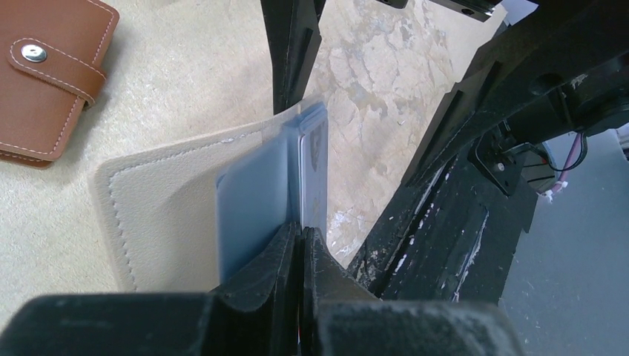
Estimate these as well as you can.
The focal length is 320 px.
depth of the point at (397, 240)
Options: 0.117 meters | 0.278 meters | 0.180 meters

0.278 meters

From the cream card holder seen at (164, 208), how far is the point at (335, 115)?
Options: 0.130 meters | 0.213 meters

0.213 meters

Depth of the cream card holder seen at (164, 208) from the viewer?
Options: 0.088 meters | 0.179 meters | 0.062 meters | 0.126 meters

0.088 meters

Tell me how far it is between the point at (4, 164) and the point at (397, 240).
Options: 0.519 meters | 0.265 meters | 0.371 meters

0.265 meters

